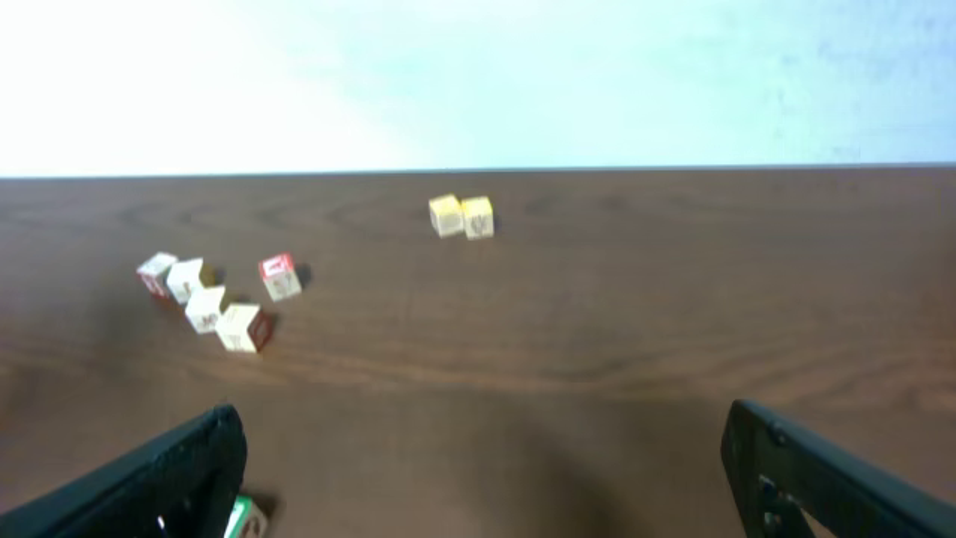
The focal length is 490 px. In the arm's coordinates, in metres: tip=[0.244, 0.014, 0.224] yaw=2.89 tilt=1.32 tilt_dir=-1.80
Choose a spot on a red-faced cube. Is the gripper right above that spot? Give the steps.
Red-faced cube: at (277, 269)
Where the gripper would land: below the image
Error right in the image ~ -0.207 m
Error up in the image ~ 0.301 m
Image right, in the arm's axes = (cos(yaw), sin(yaw)) = (cos(2.89), sin(2.89)) = (-0.969, 0.249)
Image up, in the arm's axes = (-sin(yaw), cos(yaw)) = (-0.249, -0.969)
Move = error right * image right + error up * image up = -0.207 * (-0.969, 0.249) + 0.301 * (-0.249, -0.969) = (0.126, -0.343) m
Goal = tip + move = (0.244, 0.014) + (0.126, -0.343) = (0.370, -0.329) m
Length of the move = sqrt(0.126**2 + (-0.343)**2) = 0.365 m
Lined up (within 0.02 m)? 0.365 >= 0.02, so no
